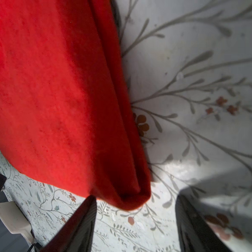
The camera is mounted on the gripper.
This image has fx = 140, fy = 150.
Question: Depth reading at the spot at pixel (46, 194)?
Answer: 26.6 cm

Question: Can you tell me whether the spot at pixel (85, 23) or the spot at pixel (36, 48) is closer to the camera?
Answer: the spot at pixel (85, 23)

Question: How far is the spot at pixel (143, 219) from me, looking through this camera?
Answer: 12.3 cm

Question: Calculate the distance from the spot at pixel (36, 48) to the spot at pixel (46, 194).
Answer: 25.1 cm

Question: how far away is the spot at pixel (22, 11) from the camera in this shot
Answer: 9.0 cm

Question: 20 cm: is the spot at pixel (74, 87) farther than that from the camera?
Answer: no

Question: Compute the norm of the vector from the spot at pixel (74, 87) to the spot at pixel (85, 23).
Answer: 3.0 cm

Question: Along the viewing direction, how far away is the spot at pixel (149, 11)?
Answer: 6.7 cm

